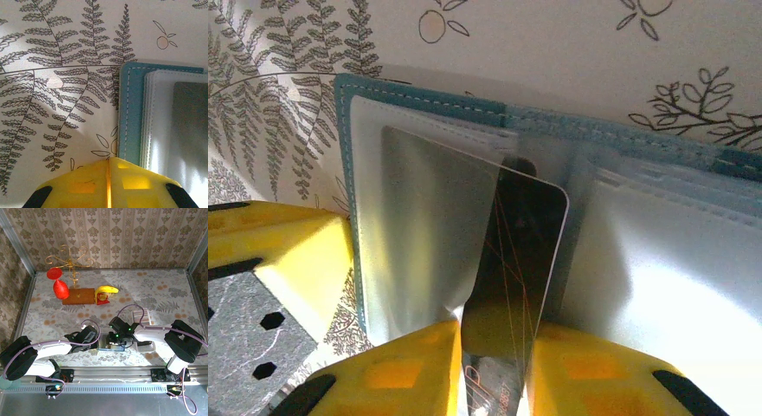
Seen from the wrist camera, the dark glossy credit card located at (519,252) is offset from the fingertips by 6 millimetres right.
The gripper's remaining advance to be level with the card holder located at (425,102) is 23 millimetres.
Relative to the end effector, the card holder located at (425,102) falls on the left.
The gripper, to aim squarely at the card holder located at (425,102), must move in the image up.
The dark glossy credit card located at (519,252) sits 81 millimetres from the camera.
Judging by the wrist camera, the tool tip reaches alignment with the dark glossy credit card located at (519,252) by moving up.
